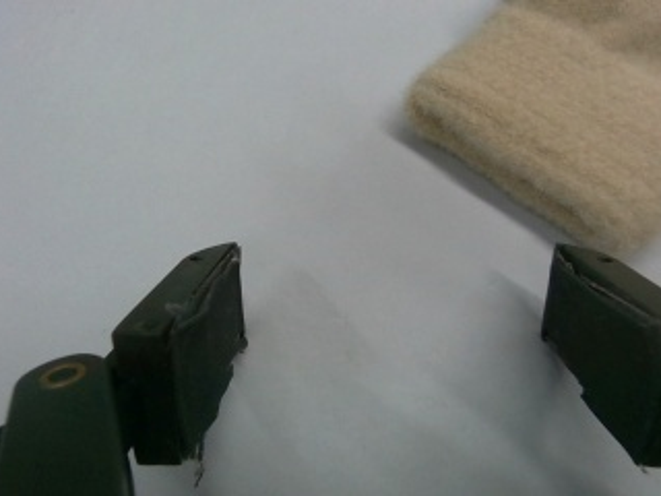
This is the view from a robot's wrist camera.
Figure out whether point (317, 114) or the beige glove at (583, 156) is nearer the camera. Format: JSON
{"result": "beige glove at (583, 156)"}

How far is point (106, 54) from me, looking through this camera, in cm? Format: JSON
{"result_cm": 16.2}

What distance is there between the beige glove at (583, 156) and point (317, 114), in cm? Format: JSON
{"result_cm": 7.9}

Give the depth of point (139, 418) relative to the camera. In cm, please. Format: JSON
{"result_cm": 6.5}

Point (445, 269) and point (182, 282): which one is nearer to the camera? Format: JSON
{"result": "point (182, 282)"}

